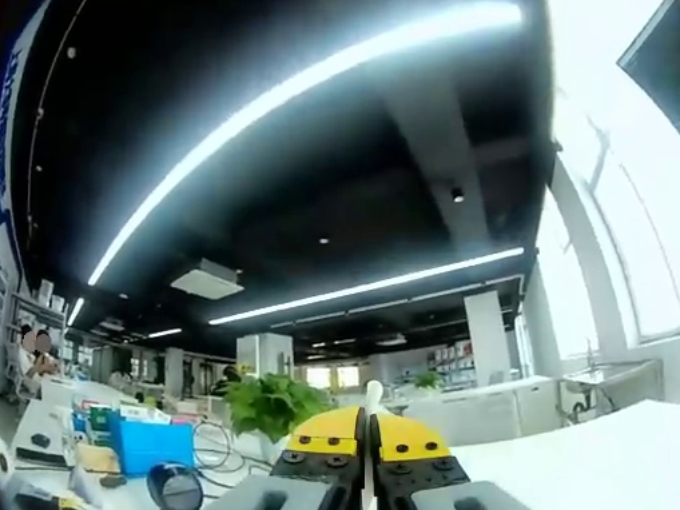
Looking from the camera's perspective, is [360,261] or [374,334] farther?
[374,334]

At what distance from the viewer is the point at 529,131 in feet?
6.355

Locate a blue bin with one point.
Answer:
(151, 442)

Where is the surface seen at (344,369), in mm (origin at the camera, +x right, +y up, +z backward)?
(32, -1897, -4466)

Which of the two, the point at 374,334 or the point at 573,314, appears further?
the point at 374,334

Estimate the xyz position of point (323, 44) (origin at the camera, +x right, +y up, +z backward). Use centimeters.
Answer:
(-16.3, 137.6, -148.0)

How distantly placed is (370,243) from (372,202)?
72.8 centimetres

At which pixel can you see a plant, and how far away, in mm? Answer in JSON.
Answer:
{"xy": [265, 406], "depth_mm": 719}

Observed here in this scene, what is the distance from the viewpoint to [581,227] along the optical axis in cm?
167.9

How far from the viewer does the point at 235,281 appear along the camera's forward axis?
4007 mm

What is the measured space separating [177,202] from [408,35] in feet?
8.757

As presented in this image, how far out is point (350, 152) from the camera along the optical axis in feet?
7.657

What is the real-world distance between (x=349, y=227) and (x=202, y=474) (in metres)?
2.854

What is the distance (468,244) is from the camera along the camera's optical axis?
3.455 meters

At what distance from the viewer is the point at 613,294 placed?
125.2 centimetres

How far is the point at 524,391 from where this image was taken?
203.8cm

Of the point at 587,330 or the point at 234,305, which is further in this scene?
the point at 234,305

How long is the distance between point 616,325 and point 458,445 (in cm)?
158.1

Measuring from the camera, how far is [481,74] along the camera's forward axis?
157.8cm
